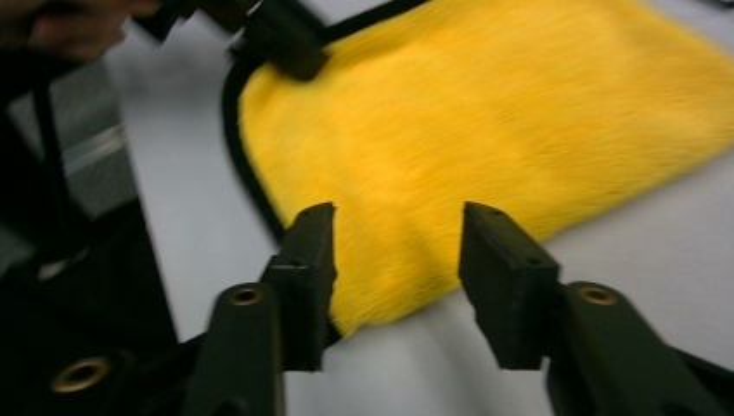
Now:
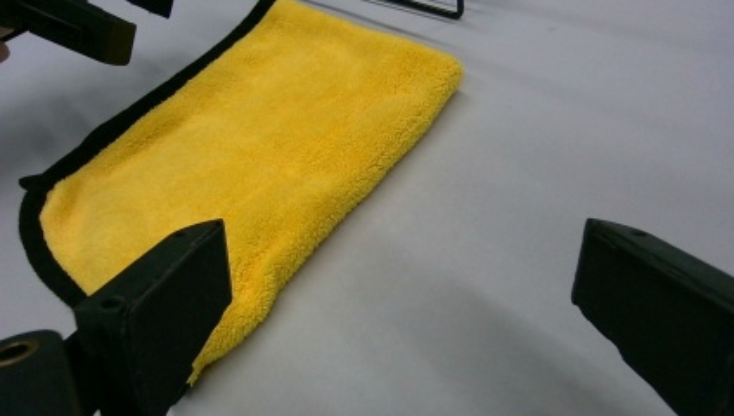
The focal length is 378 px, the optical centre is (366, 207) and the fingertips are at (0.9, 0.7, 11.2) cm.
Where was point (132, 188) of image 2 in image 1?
[332, 102]
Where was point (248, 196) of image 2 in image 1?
[457, 166]
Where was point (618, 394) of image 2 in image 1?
out of view
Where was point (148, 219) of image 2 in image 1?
[343, 143]
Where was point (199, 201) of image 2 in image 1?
[402, 147]
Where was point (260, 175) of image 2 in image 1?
[476, 145]
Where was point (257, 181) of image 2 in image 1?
[471, 150]
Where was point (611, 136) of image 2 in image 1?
out of view
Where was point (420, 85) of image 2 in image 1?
[708, 114]
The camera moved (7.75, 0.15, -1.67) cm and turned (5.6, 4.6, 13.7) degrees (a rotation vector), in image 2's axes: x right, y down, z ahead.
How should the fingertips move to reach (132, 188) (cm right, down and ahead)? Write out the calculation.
Match in image 1: (332, 102)
Lens distortion: small
Without the rotation = (332, 102) rotated by (-5.6, -4.6, -13.7) degrees = (283, 154)
Parallax in x = 283 - 132 = 151 px
Pixels from centre = 283 - 366 = -83 px
Depth = (focal length * move right - pixels from centre * move ahead) / parallax = (378 * 7.75 - (-83) * (-1.67)) / 151 = (2929.5 - 138.61) / 151 = 2790.89 / 151 = 18.5 cm
Right of the camera ≈ -11.6 cm
Down from the camera ≈ -1.0 cm
Offset = (right, down, depth) - fingertips = (-11.6, -1.0, 18.5) - (0.9, 0.7, 11.2) = (-12.5, -1.7, 7.3) cm
Between the fingers? no
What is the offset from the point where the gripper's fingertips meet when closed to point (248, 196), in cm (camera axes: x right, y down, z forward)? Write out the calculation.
Match in image 1: (457, 166)
Lens distortion: small
Without the rotation = (457, 166) rotated by (-5.6, -4.6, -13.7) degrees = (417, 187)
Parallax in x = 417 - 248 = 169 px
Pixels from centre = 417 - 366 = 51 px
Depth = (focal length * move right - pixels from centre * move ahead) / parallax = (378 * 7.75 - 51 * (-1.67)) / 169 = (2929.5 - (-85.17)) / 169 = 3014.67 / 169 = 17.8 cm
Right of the camera = (x - centre x) * depth / focal length = (248 - 366) * 17.8 / 378 = -5.6 cm
Down from the camera = (y - centre y) * depth / focal length = (196 - 207) * 17.8 / 378 = -0.5 cm
Offset = (right, down, depth) - fingertips = (-5.6, -0.5, 17.8) - (0.9, 0.7, 11.2) = (-6.5, -1.2, 6.6) cm
Between the fingers? no
